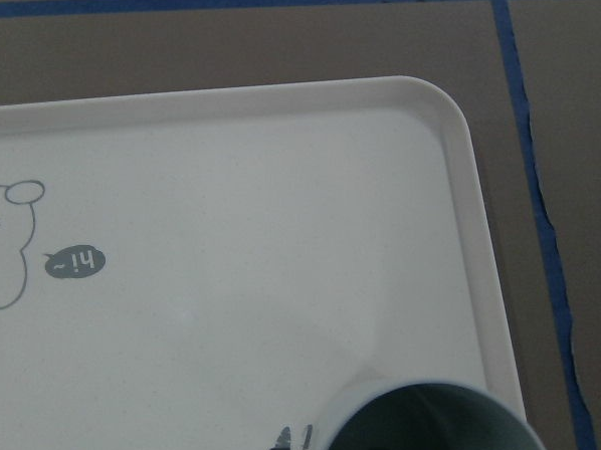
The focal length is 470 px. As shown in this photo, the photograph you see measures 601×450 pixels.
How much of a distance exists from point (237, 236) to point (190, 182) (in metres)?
0.038

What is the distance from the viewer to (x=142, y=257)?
230 mm

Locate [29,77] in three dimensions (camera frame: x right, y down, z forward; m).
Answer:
(-0.145, -0.079, 0.248)

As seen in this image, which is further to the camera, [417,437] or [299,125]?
[299,125]

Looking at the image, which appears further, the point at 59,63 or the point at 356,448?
the point at 59,63

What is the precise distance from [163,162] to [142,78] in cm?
5.0

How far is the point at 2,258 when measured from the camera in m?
0.225

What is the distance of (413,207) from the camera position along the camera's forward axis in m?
0.245

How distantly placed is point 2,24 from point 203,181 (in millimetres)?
144

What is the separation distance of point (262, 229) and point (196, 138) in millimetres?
60

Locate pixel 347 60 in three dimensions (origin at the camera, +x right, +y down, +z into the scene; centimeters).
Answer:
(2.6, -9.2, 26.2)

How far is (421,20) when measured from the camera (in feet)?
0.889

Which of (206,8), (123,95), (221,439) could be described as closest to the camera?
(221,439)

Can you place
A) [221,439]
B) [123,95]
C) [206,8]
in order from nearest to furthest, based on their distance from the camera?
[221,439] → [123,95] → [206,8]

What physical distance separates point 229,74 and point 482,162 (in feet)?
0.479

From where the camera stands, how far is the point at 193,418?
21.5 centimetres

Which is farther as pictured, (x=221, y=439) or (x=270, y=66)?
(x=270, y=66)

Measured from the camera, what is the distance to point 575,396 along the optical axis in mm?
232

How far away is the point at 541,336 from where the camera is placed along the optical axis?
0.777 feet

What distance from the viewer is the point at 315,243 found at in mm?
238

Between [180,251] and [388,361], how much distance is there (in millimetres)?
115

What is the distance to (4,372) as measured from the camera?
0.703ft

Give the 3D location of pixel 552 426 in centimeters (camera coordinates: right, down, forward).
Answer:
(12.3, 9.8, 22.8)
